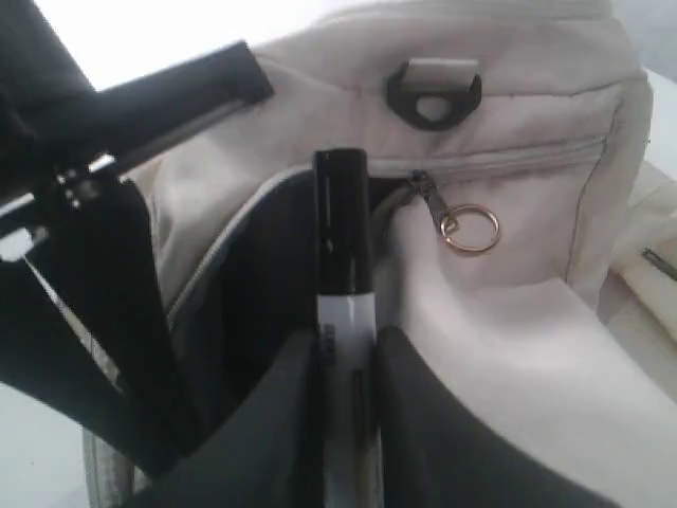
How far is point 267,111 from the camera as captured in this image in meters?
0.213

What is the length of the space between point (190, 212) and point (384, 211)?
0.099 metres

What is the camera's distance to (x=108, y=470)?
14.9cm

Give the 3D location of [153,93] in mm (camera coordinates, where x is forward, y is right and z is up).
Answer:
(135, -47, 36)

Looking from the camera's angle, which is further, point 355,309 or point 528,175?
point 528,175

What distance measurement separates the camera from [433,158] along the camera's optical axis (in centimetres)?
25.1

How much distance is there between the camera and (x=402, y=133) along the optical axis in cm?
24.5

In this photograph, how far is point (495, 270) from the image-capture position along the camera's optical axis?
0.251 metres

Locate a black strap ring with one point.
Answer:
[434,90]

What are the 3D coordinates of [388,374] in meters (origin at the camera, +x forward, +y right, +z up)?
(0.095, 0.009, -0.026)

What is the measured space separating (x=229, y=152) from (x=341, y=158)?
0.110 m

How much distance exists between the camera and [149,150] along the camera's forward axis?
13.6 cm

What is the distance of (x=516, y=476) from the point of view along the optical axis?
64mm

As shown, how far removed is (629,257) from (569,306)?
76 mm

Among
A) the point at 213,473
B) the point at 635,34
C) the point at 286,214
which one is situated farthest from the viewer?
the point at 635,34

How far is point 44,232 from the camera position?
11.9 centimetres

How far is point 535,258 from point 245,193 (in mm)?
148

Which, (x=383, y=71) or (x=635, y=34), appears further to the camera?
(x=635, y=34)
